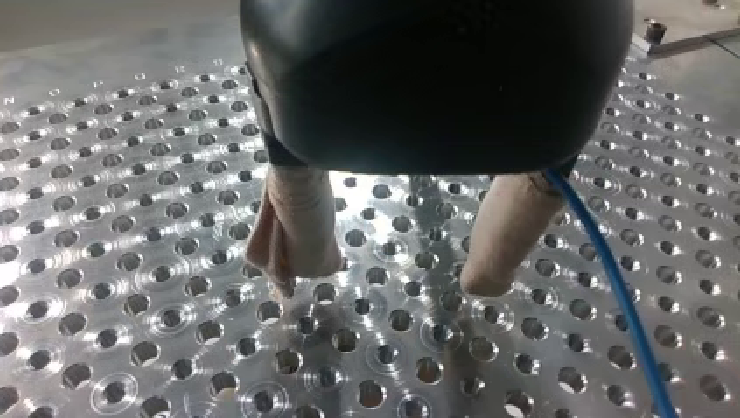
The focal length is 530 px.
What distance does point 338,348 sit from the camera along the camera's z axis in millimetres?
172

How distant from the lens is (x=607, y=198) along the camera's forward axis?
0.224m

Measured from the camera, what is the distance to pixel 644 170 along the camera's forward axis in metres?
0.238

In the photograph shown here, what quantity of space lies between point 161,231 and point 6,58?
0.164 meters

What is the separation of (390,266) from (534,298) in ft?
0.172

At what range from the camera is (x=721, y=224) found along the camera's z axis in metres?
0.215

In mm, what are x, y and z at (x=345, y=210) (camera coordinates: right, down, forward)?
(-10, 1, 215)

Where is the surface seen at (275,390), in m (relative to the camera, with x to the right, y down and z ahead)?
(-0.029, 0.055, 0.160)

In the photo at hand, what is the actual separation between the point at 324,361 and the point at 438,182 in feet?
0.313

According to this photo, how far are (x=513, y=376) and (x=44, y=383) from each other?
0.470ft

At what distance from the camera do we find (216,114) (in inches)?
10.12

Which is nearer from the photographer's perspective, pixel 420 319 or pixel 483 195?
pixel 420 319

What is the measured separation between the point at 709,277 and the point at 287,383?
0.517ft

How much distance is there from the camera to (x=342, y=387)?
0.162 metres

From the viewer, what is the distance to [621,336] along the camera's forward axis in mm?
177

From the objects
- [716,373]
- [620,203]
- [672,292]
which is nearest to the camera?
[716,373]

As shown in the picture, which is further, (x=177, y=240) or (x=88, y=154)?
(x=88, y=154)

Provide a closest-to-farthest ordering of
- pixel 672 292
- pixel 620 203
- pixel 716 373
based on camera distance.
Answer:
pixel 716 373 < pixel 672 292 < pixel 620 203

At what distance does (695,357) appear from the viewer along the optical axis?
0.565ft

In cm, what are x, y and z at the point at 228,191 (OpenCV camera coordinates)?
(-5.9, -0.7, 22.1)

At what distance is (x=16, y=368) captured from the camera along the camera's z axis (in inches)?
6.43

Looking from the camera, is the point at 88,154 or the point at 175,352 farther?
the point at 88,154

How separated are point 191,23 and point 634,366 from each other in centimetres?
28.9
